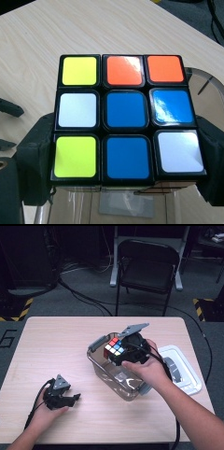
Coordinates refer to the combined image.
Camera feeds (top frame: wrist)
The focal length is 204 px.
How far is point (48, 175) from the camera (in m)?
0.072
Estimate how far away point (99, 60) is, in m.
0.092
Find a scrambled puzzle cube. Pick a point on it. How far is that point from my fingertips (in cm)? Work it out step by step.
Where the fingertips would meet: at (117, 123), depth ~ 11.2 cm
Scrambled puzzle cube: at (128, 119), depth ~ 8.1 cm
Ahead = object depth - fingertip depth = 8.1 - 11.2 = -3.1 cm
Right of the fingertips ~ 0.2 cm
Down from the fingertips ~ -0.3 cm
Total distance = sqrt(ahead**2 + right**2 + down**2) = sqrt((-3.1)**2 + 0.2**2 + (-0.3)**2) = 3.1 cm
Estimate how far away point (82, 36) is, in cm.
42.9
